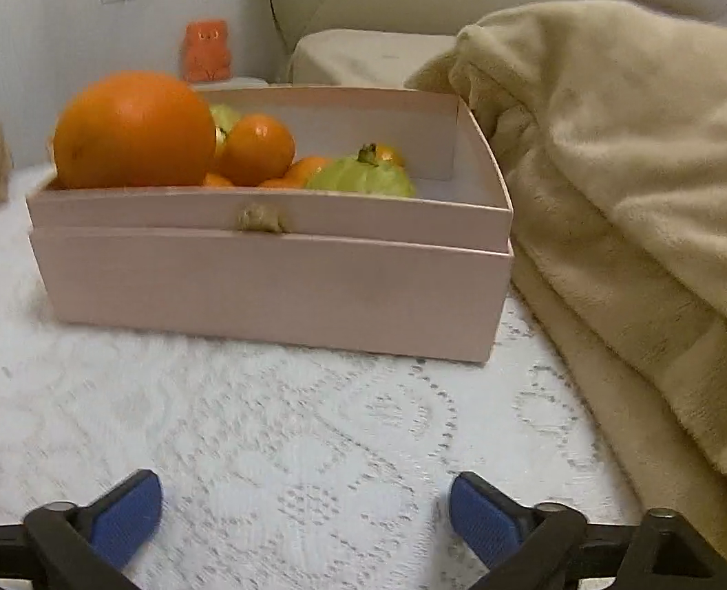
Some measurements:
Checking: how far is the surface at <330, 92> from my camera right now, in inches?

14.4

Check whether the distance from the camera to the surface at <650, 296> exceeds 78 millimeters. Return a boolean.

True

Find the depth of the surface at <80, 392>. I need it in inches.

7.3

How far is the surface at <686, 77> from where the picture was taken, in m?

0.217

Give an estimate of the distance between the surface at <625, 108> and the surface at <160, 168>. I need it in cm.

23.3

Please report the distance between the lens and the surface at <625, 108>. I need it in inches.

9.5

